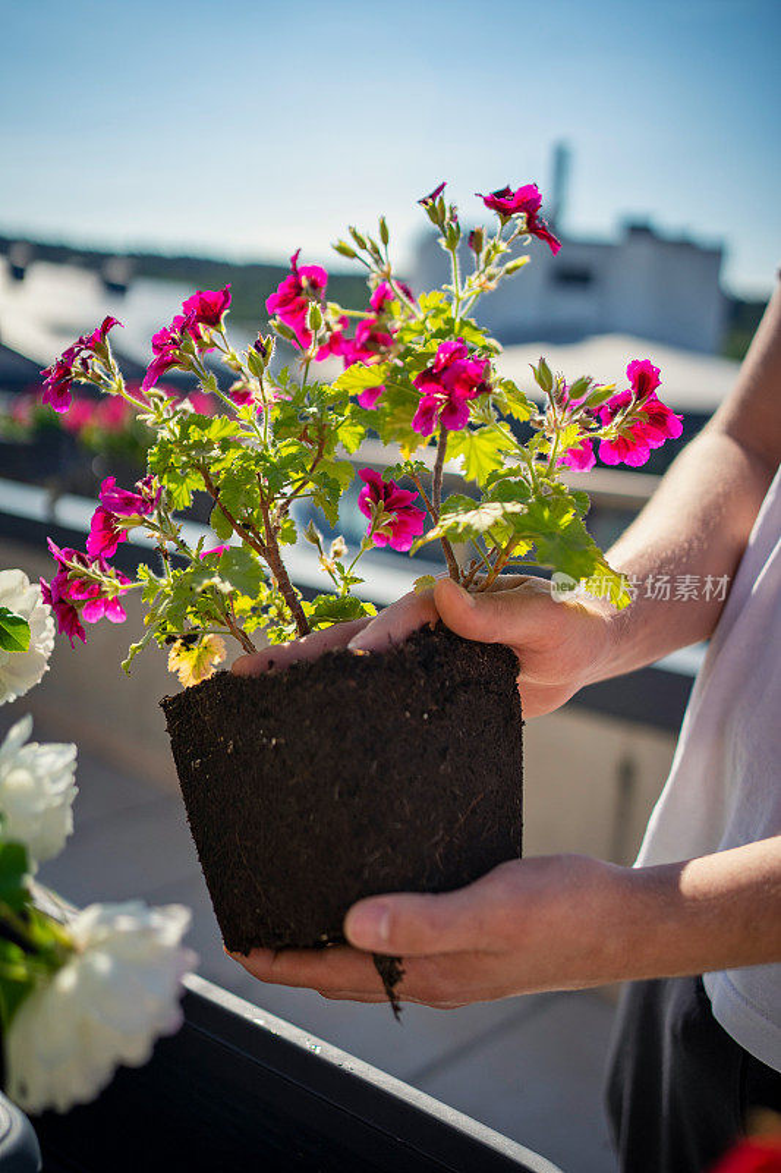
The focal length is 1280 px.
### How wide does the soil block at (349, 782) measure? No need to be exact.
15 centimetres

